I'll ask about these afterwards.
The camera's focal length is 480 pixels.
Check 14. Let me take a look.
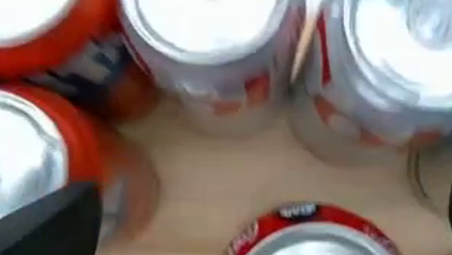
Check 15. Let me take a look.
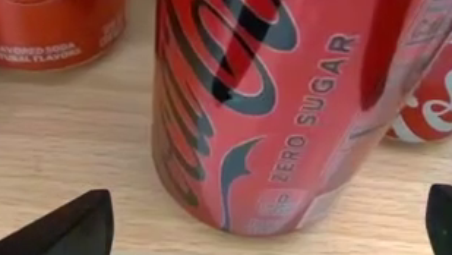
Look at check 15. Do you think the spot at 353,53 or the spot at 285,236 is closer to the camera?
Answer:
The spot at 353,53
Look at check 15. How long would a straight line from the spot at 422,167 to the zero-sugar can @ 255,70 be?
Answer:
About 11.8 centimetres
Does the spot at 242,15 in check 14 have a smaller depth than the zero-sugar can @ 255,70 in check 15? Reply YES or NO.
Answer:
NO
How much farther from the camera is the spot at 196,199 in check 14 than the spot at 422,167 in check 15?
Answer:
7.8 centimetres
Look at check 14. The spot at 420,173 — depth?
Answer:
About 24.0 centimetres
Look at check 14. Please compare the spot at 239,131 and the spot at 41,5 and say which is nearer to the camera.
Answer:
The spot at 41,5
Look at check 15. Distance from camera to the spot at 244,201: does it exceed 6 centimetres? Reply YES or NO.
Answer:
YES
